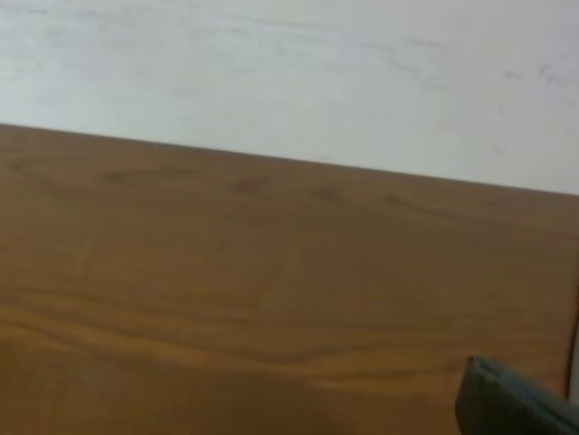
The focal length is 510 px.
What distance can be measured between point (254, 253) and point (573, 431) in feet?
1.21

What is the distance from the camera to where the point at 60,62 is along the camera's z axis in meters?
0.55

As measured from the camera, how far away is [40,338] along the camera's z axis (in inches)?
12.19

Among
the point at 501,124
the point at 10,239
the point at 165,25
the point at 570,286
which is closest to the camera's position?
the point at 10,239

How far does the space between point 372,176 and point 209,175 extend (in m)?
0.19

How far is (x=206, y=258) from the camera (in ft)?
1.38

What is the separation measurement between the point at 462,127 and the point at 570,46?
0.13 meters

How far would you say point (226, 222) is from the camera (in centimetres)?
47.5

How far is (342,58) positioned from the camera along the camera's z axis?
56.5cm

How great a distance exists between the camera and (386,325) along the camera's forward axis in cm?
39.1

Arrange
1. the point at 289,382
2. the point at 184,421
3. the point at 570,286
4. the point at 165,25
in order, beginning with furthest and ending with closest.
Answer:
the point at 165,25, the point at 570,286, the point at 289,382, the point at 184,421

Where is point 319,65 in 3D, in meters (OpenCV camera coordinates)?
(0.030, -0.166, 0.566)

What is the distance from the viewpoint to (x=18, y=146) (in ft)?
1.76

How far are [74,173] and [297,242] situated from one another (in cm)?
24.2

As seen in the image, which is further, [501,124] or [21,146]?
[501,124]

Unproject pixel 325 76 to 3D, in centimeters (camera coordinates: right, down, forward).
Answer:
(3.7, -15.5, 57.2)

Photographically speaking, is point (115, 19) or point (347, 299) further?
point (115, 19)

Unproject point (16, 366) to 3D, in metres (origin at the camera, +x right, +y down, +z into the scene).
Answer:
(-0.166, 0.091, 0.288)

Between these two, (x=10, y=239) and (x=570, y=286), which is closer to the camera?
(x=10, y=239)

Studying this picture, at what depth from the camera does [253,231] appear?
46.9 centimetres

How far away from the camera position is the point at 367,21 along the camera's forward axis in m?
0.55

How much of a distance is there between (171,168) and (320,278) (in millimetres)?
225

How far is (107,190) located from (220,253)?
0.15 metres
